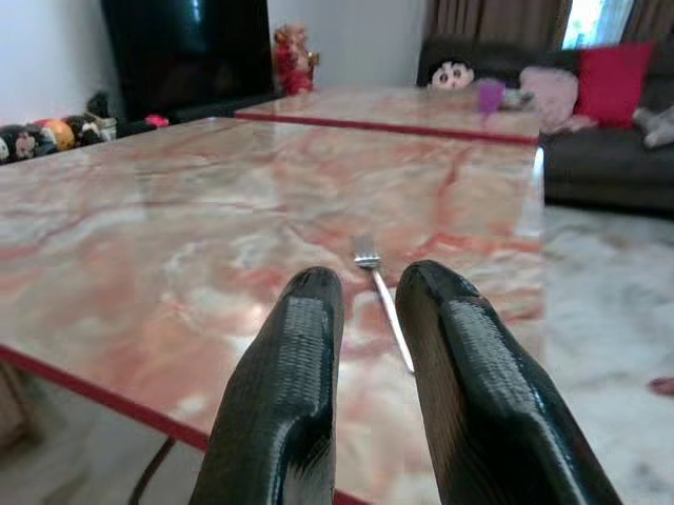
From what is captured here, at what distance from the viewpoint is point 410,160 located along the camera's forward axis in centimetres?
79.5

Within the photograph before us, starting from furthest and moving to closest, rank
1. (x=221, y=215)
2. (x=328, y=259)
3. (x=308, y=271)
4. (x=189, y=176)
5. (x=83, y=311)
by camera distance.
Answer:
(x=189, y=176)
(x=221, y=215)
(x=328, y=259)
(x=83, y=311)
(x=308, y=271)

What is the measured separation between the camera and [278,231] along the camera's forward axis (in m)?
0.495

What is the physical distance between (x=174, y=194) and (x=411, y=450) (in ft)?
1.676

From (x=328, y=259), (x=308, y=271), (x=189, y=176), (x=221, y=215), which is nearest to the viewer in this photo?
(x=308, y=271)

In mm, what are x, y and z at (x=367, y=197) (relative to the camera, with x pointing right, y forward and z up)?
(35, 602, 78)

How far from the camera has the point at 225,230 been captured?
499 mm

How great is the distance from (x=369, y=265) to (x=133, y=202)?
366 millimetres

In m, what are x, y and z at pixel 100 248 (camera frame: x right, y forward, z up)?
(-0.265, 0.464, 0.004)

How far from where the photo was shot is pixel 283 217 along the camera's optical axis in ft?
1.763

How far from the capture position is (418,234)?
1.619 feet

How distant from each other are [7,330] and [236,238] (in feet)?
0.725

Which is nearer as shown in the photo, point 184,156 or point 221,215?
point 221,215

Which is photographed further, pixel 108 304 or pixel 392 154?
pixel 392 154

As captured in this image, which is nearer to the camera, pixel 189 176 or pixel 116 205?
pixel 116 205

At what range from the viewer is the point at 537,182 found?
0.680m

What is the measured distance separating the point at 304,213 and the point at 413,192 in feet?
0.568

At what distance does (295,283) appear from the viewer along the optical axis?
0.296 feet

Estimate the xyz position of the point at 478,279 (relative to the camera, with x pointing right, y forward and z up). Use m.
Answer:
(0.129, 0.403, -0.025)

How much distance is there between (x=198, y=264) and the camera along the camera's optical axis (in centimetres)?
43.0

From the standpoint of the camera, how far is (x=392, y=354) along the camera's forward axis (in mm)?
310

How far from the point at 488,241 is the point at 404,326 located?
0.405 meters

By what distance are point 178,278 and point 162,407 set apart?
0.528ft
